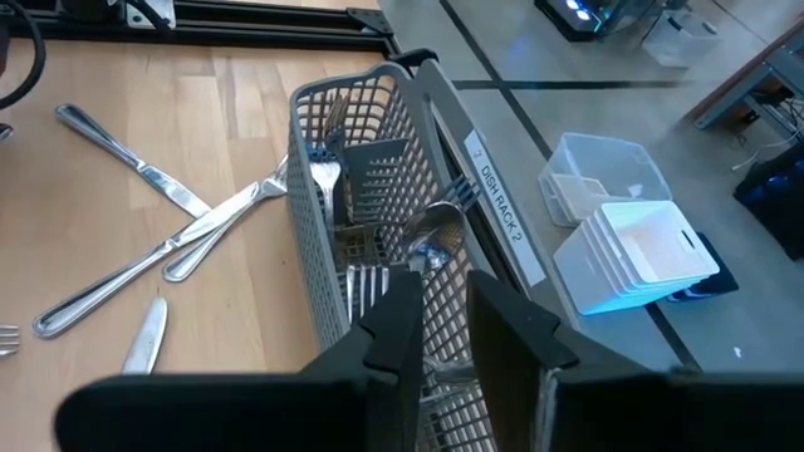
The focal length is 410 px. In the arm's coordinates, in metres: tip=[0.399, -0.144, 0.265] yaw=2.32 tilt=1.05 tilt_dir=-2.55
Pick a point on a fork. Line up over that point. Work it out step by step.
Fork: at (177, 270)
Spot straight below the gripper: below the picture
Offset right in the picture ≈ -0.144 m
Offset up in the picture ≈ 0.136 m
Picture right, in the arm's axes = (cos(yaw), sin(yaw)) = (cos(2.32), sin(2.32)) = (-0.681, 0.732)
Picture up, in the arm's axes = (-sin(yaw), cos(yaw)) = (-0.732, -0.681)
Move = offset right · picture right + offset up · picture up = -0.144 · (-0.681, 0.732) + 0.136 · (-0.732, -0.681) = (-0.001, -0.198) m
Goal = tip + move = (0.399, -0.144) + (-0.001, -0.198) = (0.398, -0.342) m
Length of the move = √((-0.001)² + (-0.198)²) = 0.198 m
Already lined up (within 0.02 m)? 0.198 ≥ 0.02, so no
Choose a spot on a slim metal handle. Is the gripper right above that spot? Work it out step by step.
Slim metal handle: at (63, 315)
Spot straight below the gripper: below the picture
Offset right in the picture ≈ -0.208 m
Offset up in the picture ≈ 0.084 m
Picture right, in the arm's axes = (cos(yaw), sin(yaw)) = (cos(2.32), sin(2.32)) = (-0.681, 0.732)
Picture up, in the arm's axes = (-sin(yaw), cos(yaw)) = (-0.732, -0.681)
Move = offset right · picture right + offset up · picture up = -0.208 · (-0.681, 0.732) + 0.084 · (-0.732, -0.681) = (0.080, -0.209) m
Goal = tip + move = (0.399, -0.144) + (0.080, -0.209) = (0.479, -0.353) m
Length of the move = √(0.080² + (-0.209)²) = 0.224 m
Lined up (within 0.02 m)? 0.224 ≥ 0.02, so no
